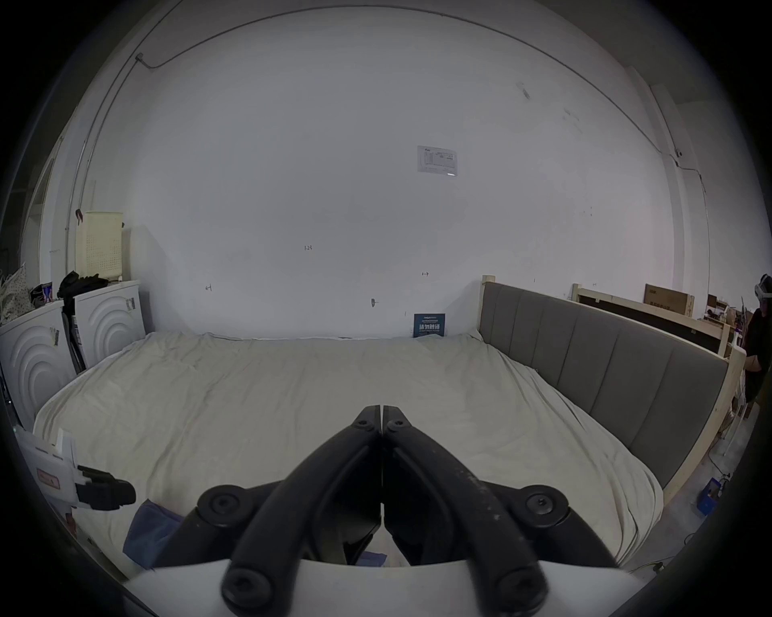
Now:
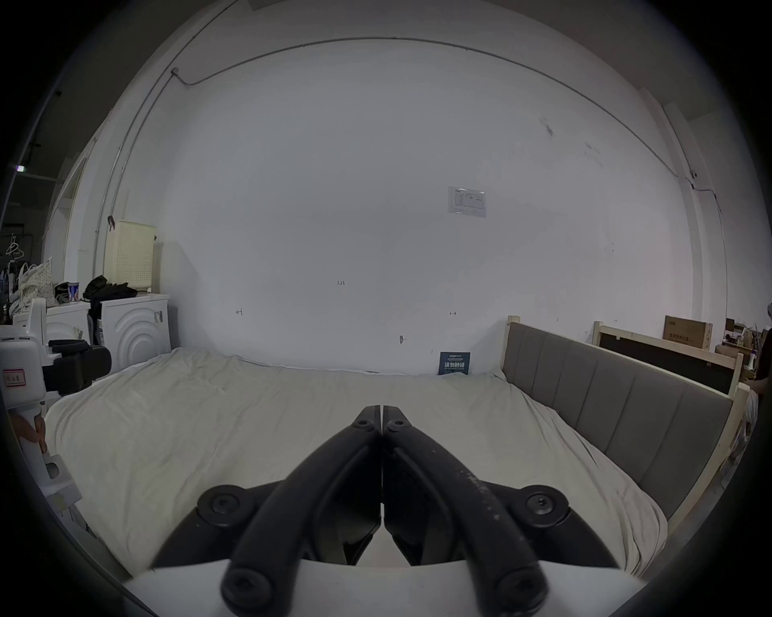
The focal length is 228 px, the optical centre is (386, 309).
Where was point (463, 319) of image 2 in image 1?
[436, 280]
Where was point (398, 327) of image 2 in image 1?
[369, 290]
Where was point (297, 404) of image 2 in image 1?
[267, 374]
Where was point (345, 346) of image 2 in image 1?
[316, 312]
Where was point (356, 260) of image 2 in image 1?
[323, 224]
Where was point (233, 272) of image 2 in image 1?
[199, 247]
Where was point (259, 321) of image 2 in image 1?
[228, 295]
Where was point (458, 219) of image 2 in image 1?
[428, 178]
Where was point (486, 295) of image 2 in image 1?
[459, 255]
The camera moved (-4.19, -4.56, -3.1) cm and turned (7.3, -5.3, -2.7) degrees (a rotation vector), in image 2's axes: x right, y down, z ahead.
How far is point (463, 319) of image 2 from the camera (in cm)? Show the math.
Match in image 1: (436, 280)
Lens distortion: small
With the camera's turn undone = (436, 280) rotated by (-7.3, 5.3, 2.7) degrees = (459, 312)
Disparity in y = 312 - 319 = -7 px, too small to triangulate
Estimated depth ≈ 120.6 cm
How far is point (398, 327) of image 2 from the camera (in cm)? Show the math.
Match in image 1: (369, 290)
Lens distortion: small
With the camera's turn undone = (369, 290) rotated by (-7.3, 5.3, 2.7) degrees = (390, 319)
Disparity in x = 390 - 398 = -8 px, too small to triangulate
Estimated depth ≈ 121.0 cm
